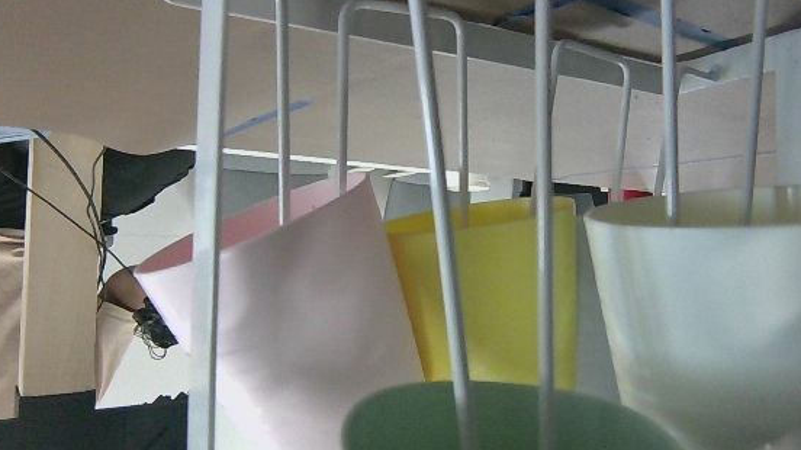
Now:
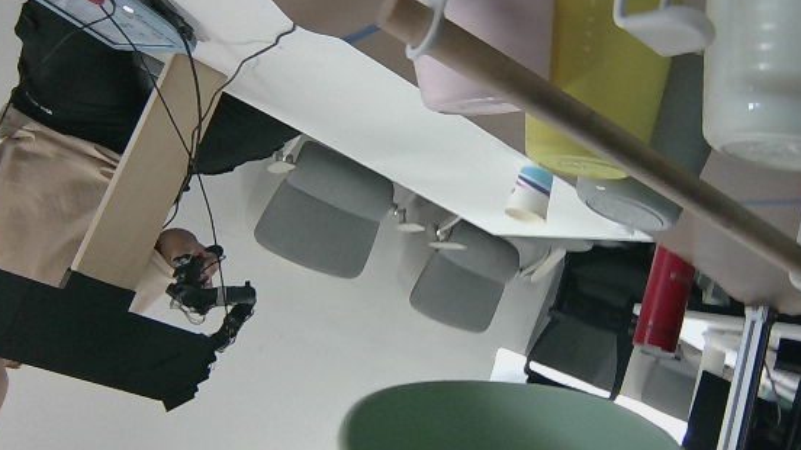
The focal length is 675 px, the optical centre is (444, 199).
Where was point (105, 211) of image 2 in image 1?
[27, 323]
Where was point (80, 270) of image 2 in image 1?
[27, 392]
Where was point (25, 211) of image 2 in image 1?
out of view
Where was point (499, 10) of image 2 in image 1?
[325, 388]
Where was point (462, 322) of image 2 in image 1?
hidden
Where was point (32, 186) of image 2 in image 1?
out of view
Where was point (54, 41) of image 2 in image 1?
out of view
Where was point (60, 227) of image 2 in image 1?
out of view
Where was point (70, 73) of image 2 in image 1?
out of view
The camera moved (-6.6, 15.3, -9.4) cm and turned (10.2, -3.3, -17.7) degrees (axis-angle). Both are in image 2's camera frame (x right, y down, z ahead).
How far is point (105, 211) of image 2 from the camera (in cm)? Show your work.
Match in image 1: (27, 323)
Lens distortion: small
Corrected for the turn = (27, 323) rotated by (-10.2, 3.3, 17.7) degrees = (31, 314)
Shift in y = 314 − 211 = 103 px
Pixels from centre = 314 − 199 = 115 px
Depth = (focal length × move down − pixels from centre × move ahead) ÷ shift = (675 × 15.3 − 115 × (-9.4)) ÷ 103 = (10327.5 − (-1081)) ÷ 103 = 11408.5 ÷ 103 = 110.8 cm
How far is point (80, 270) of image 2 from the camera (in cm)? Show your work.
Match in image 1: (27, 392)
Lens distortion: small
Corrected for the turn = (27, 392) rotated by (-10.2, 3.3, 17.7) degrees = (2, 382)
Shift in y = 382 − 270 = 112 px
Pixels from centre = 382 − 199 = 183 px
Depth = (focal length × move down − pixels from centre × move ahead) ÷ shift = (675 × 15.3 − 183 × (-9.4)) ÷ 112 = (10327.5 − (-1720.2)) ÷ 112 = 12047.7 ÷ 112 = 107.6 cm
